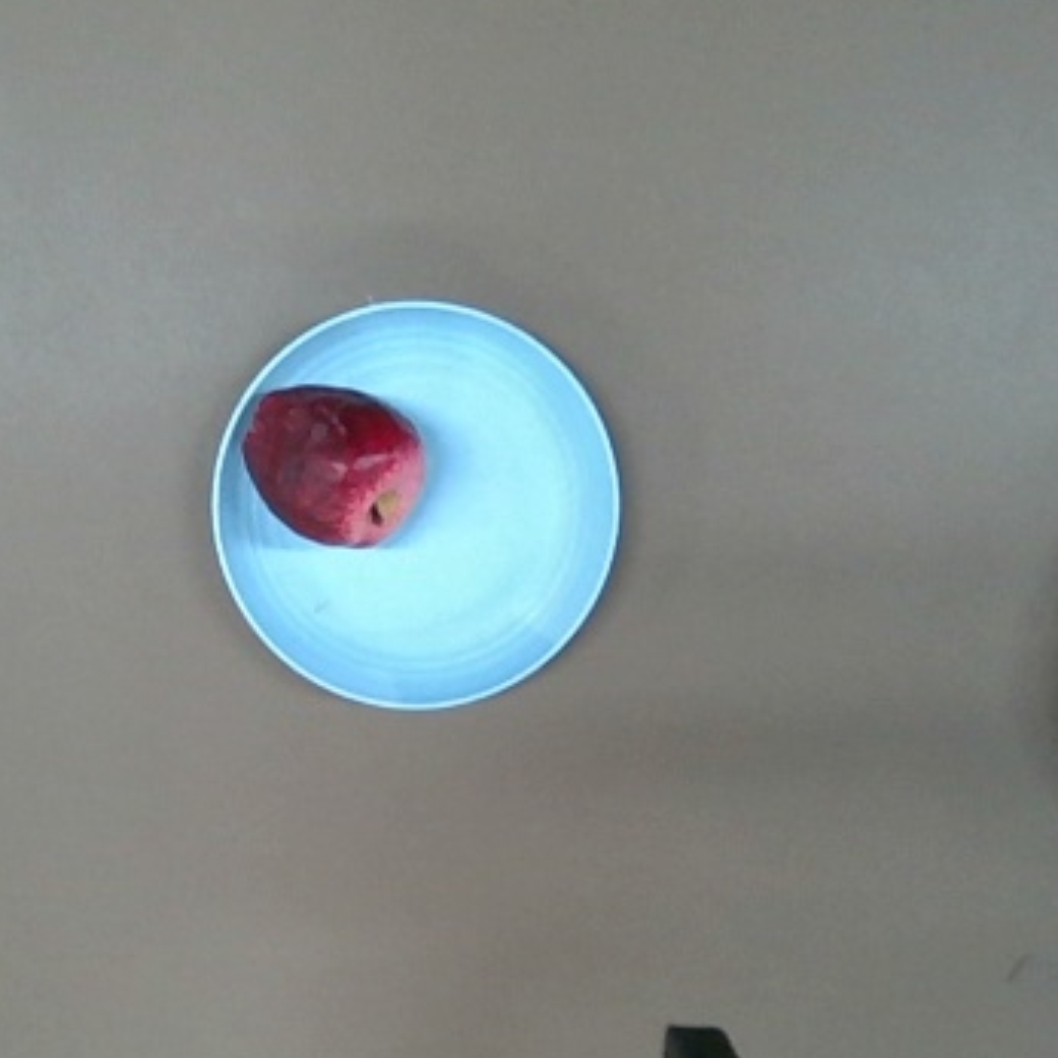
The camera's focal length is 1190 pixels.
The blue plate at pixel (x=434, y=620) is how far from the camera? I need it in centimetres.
60cm
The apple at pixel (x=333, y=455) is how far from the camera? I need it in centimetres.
52cm
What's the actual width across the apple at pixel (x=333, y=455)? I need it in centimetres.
8cm
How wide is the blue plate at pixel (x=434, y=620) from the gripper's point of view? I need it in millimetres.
197mm
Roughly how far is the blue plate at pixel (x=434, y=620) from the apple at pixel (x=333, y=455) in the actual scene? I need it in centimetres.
12cm
